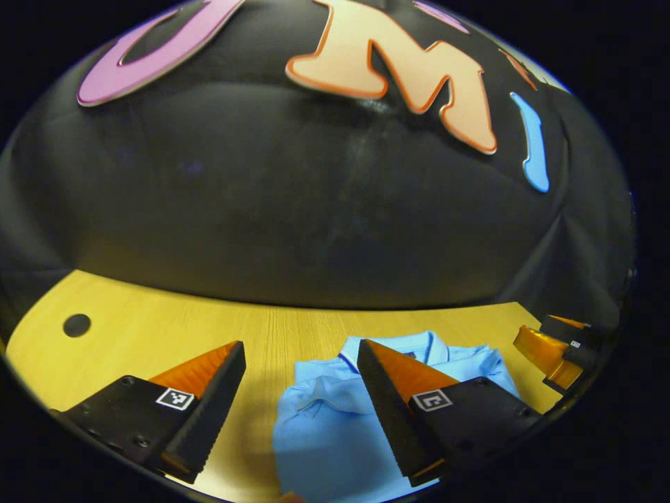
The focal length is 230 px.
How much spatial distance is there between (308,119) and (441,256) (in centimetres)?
27.9

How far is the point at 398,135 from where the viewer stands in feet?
0.714

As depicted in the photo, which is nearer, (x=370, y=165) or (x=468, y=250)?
(x=370, y=165)

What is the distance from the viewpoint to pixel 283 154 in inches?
7.84

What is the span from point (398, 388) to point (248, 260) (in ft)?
0.716

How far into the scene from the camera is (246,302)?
0.901 ft

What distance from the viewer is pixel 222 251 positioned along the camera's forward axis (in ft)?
0.756

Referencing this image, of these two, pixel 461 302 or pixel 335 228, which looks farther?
pixel 461 302

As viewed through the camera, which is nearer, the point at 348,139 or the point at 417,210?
the point at 348,139

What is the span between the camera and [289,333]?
9.63 inches

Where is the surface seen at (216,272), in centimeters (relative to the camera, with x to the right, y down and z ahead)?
(-14.3, 2.8, 24.1)

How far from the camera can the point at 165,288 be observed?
0.234 meters

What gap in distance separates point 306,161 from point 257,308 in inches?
8.41

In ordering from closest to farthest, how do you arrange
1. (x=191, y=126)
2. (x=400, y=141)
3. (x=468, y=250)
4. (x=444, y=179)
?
1. (x=191, y=126)
2. (x=400, y=141)
3. (x=444, y=179)
4. (x=468, y=250)

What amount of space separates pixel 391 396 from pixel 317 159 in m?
0.228

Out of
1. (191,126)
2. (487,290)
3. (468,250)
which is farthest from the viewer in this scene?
(487,290)

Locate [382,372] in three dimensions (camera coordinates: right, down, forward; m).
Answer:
(0.027, 0.072, 0.101)

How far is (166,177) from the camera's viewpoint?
0.172 metres

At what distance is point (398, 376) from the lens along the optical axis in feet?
0.301

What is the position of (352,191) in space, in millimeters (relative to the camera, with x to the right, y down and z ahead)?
(20, -74, 237)

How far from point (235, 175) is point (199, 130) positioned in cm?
7.0

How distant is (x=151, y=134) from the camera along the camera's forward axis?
0.463 feet

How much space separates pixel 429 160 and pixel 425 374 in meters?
0.260
